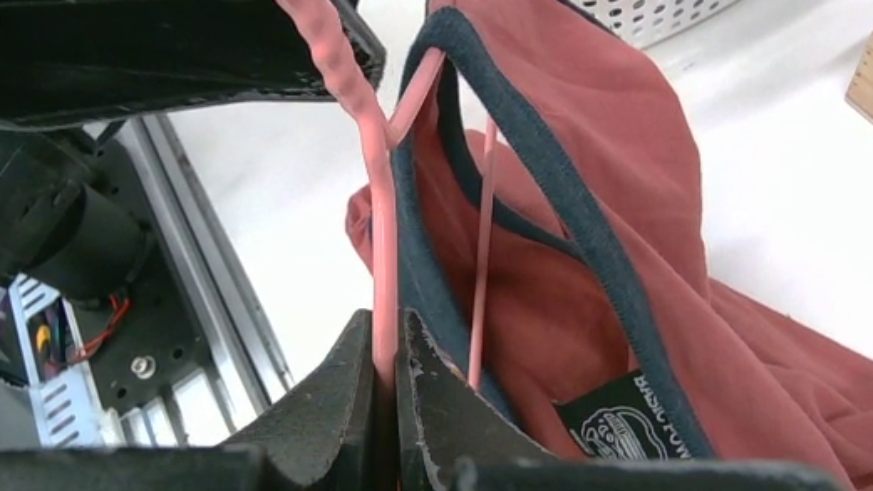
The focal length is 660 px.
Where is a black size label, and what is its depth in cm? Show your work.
Location: (619, 421)
Opposite edges: (584, 450), (664, 410)
Span in pixels = √((664 - 584)² + (450 - 410)²) = 89 px
Physical span ≈ 2.8 cm
Distance = focal length × physical span / span in pixels = 660 × 2.8 / 89 = 20.8 cm
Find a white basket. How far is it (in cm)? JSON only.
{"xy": [649, 2], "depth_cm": 32.1}
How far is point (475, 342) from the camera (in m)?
0.204
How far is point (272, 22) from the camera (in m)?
0.125
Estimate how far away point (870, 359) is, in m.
0.272
